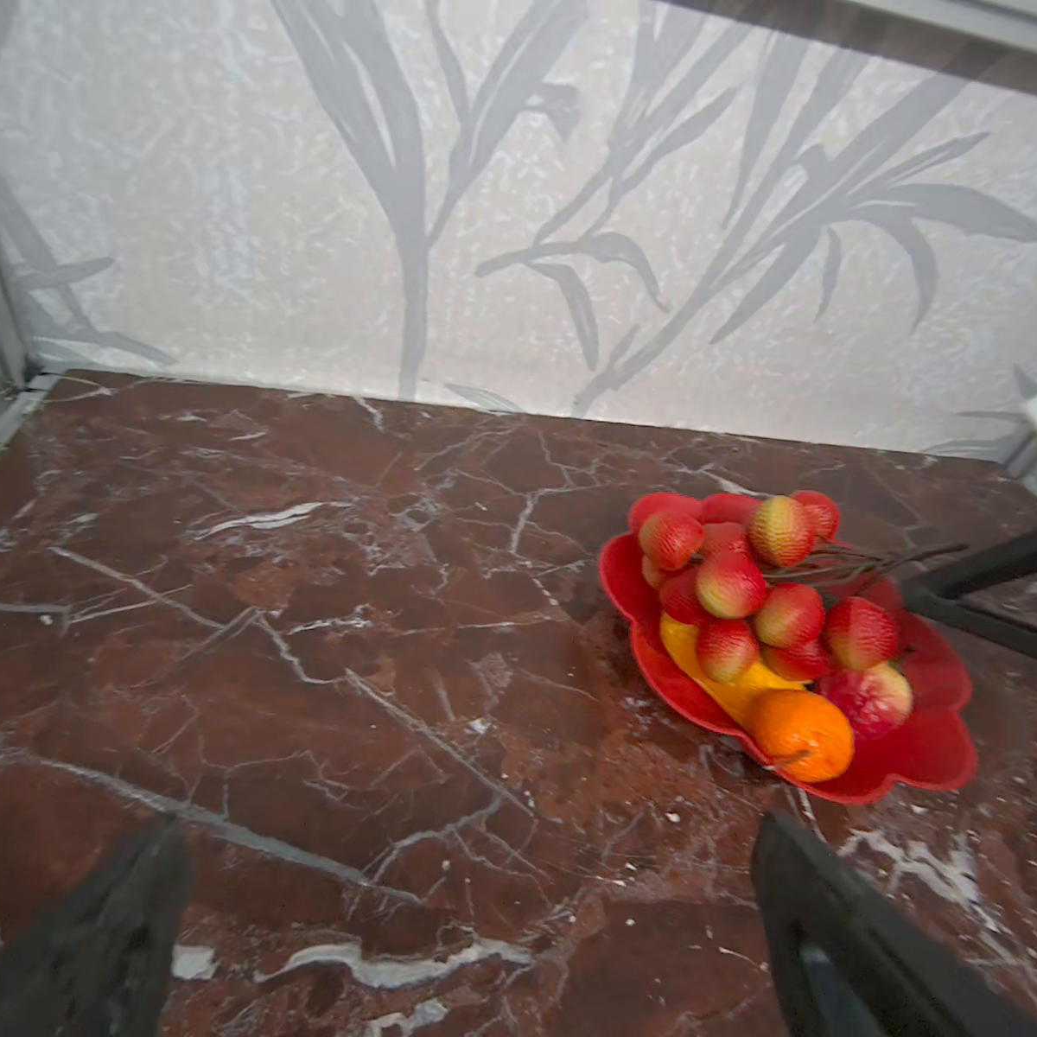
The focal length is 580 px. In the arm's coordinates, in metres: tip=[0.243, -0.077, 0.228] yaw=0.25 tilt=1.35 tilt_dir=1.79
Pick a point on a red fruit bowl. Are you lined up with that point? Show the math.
Red fruit bowl: pixel (925, 758)
Spot straight below the gripper: below the image
Gap right in the image ≈ 0.317 m
Gap up in the image ≈ 0.144 m
Image right, in the arm's axes = (cos(yaw), sin(yaw)) = (cos(0.25), sin(0.25)) = (0.969, 0.247)
Image up, in the arm's axes = (-sin(yaw), cos(yaw)) = (-0.247, 0.969)
Move = gap right × image right + gap up × image up = 0.317 × (0.969, 0.247) + 0.144 × (-0.247, 0.969) = (0.272, 0.218) m
Goal = tip + move = (0.243, -0.077) + (0.272, 0.218) = (0.515, 0.141) m
Distance to move = √(0.272² + 0.218²) = 0.349 m
Lined up (within 0.02 m)? 0.349 ≥ 0.02, so no
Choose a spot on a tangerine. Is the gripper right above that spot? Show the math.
Tangerine: pixel (798, 728)
Spot straight below the gripper: below the image
Gap right in the image ≈ 0.225 m
Gap up in the image ≈ 0.147 m
Image right, in the arm's axes = (cos(yaw), sin(yaw)) = (cos(0.25), sin(0.25)) = (0.969, 0.247)
Image up, in the arm's axes = (-sin(yaw), cos(yaw)) = (-0.247, 0.969)
Move = gap right × image right + gap up × image up = 0.225 × (0.969, 0.247) + 0.147 × (-0.247, 0.969) = (0.182, 0.198) m
Goal = tip + move = (0.243, -0.077) + (0.182, 0.198) = (0.425, 0.121) m
Distance to move = √(0.182² + 0.198²) = 0.269 m
Lined up (within 0.02 m)? 0.269 ≥ 0.02, so no
